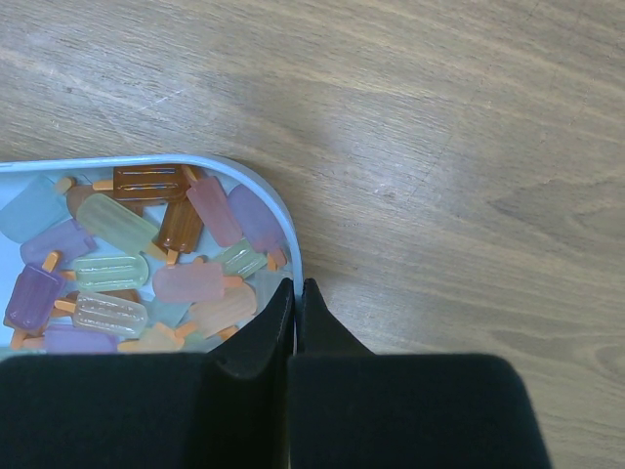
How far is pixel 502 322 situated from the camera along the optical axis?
0.183m

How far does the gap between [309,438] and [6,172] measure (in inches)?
6.73

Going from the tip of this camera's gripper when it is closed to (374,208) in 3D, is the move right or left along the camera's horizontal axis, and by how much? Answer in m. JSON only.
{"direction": "right", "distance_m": 0.032}

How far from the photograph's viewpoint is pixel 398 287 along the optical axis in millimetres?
175

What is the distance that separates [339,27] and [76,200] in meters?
0.125

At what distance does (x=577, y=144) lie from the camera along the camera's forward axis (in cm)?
16.4

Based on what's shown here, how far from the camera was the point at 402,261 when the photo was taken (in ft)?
0.564

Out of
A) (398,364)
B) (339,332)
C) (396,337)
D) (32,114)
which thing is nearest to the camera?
(398,364)

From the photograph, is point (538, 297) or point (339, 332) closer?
point (339, 332)

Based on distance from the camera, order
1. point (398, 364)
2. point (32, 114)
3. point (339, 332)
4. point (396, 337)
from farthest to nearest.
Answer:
1. point (396, 337)
2. point (32, 114)
3. point (339, 332)
4. point (398, 364)

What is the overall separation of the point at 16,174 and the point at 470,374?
17.9 cm

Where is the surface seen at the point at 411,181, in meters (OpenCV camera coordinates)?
(0.041, -0.024, 0.164)

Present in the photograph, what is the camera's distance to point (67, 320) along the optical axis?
16.4 cm

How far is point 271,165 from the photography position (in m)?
0.158

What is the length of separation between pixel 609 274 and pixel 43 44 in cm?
26.1

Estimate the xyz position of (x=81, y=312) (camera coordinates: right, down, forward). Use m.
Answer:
(-0.100, 0.032, 0.162)

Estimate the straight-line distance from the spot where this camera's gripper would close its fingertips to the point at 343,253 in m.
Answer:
0.030

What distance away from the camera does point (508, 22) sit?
15.1 cm

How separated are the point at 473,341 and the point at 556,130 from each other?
0.335 feet

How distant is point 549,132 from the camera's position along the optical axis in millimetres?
162

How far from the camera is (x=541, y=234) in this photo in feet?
0.568

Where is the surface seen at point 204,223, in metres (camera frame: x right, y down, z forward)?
(-0.045, -0.005, 0.158)

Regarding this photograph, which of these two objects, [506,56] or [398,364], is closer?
[398,364]

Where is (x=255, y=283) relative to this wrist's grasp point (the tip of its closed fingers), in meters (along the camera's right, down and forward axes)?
(-0.020, 0.001, 0.017)

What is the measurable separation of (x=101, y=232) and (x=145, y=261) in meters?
0.021

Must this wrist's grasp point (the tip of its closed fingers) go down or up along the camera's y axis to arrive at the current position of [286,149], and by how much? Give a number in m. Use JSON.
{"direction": "up", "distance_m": 0.055}

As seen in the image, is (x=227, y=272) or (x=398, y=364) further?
(x=227, y=272)
